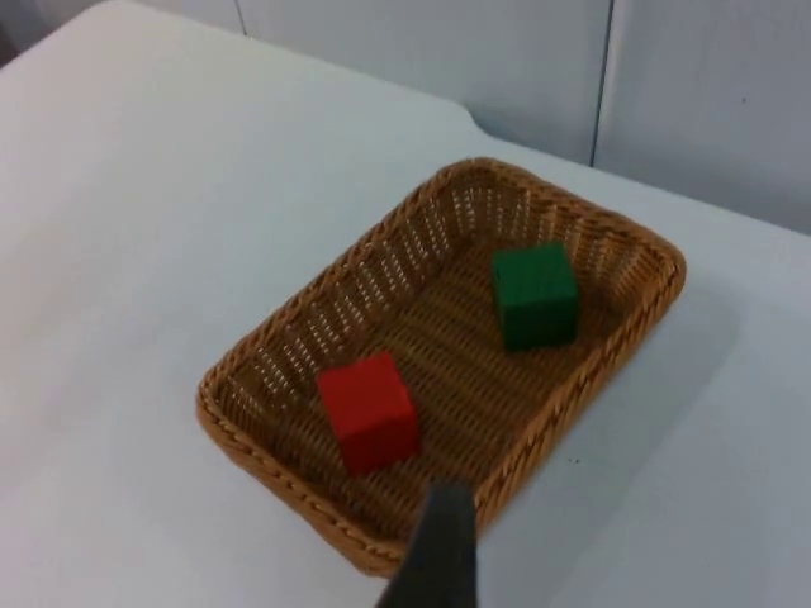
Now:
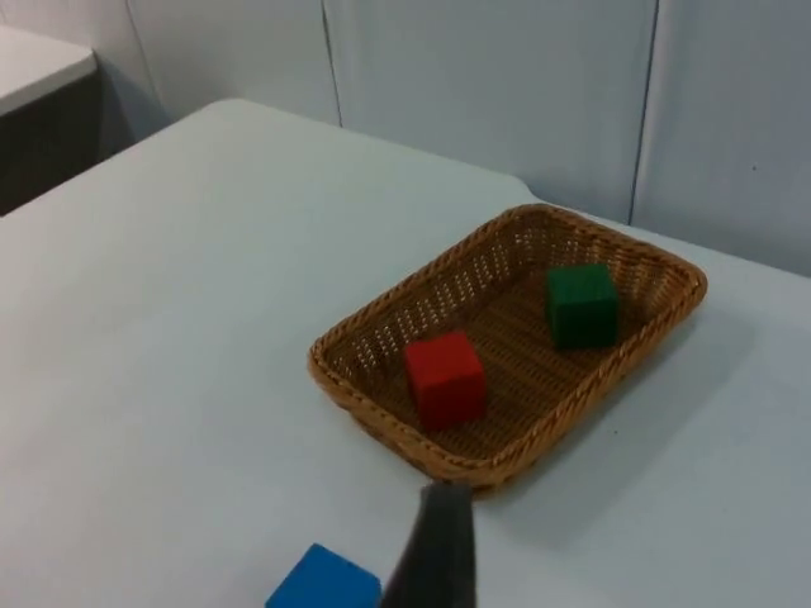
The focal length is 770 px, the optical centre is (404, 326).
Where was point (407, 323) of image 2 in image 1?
[324, 330]
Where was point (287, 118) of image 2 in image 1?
[180, 27]
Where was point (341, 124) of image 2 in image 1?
[246, 32]
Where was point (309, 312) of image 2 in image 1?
[210, 304]
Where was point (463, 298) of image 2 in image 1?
[392, 286]
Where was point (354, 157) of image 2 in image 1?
[262, 81]
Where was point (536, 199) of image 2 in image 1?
[480, 139]
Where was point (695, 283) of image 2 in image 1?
[671, 269]
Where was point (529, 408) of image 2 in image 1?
[473, 435]
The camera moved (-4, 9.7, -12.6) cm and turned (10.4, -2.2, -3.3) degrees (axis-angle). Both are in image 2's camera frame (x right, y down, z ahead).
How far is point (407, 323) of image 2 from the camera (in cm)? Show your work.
In image 1: (324, 330)
Lens distortion: small
Corrected for the turn = (324, 330) rotated by (-10.4, 2.2, 3.3) degrees = (349, 467)
Disparity in y = 467 - 323 = 144 px
Pixels from centre = 467 - 326 = 141 px
Depth = (focal length * move down - pixels from centre * move ahead) / disparity = (770 * 9.7 - 141 * (-12.6)) / 144 = (7469 - (-1776.6)) / 144 = 9245.6 / 144 = 64.2 cm
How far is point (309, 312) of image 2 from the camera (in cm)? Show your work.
In image 1: (210, 304)
Lens distortion: small
Corrected for the turn = (210, 304) rotated by (-10.4, 2.2, 3.3) degrees = (237, 434)
Disparity in y = 434 - 312 = 122 px
Pixels from centre = 434 - 326 = 108 px
Depth = (focal length * move down - pixels from centre * move ahead) / disparity = (770 * 9.7 - 108 * (-12.6)) / 122 = (7469 - (-1360.8)) / 122 = 8829.8 / 122 = 72.4 cm
